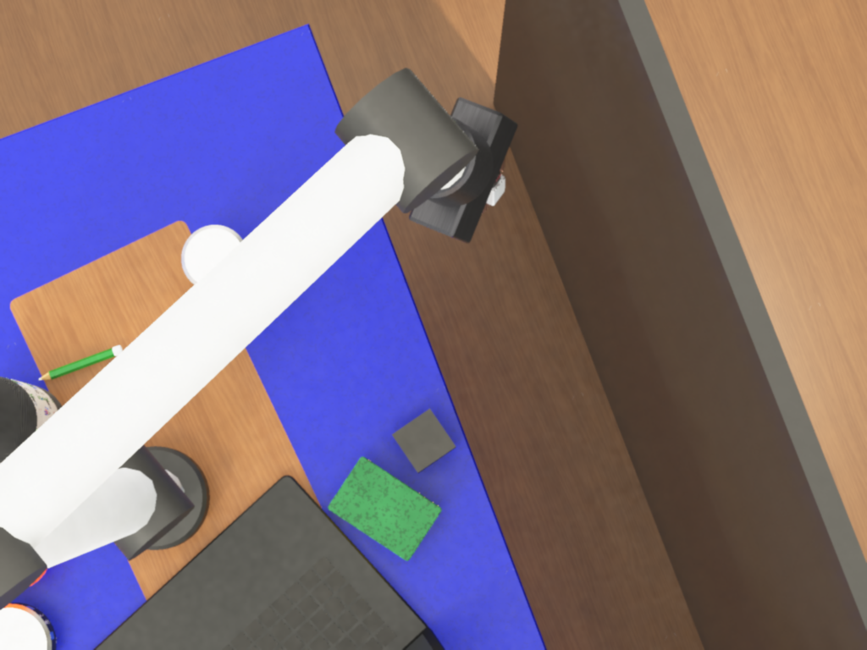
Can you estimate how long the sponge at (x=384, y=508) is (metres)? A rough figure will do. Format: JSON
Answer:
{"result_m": 0.1}
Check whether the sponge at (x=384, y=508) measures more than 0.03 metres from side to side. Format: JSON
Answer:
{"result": true}
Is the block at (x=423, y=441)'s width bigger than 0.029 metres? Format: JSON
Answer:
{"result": true}
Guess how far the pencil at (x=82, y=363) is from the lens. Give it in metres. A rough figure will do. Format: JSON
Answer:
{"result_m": 2.1}
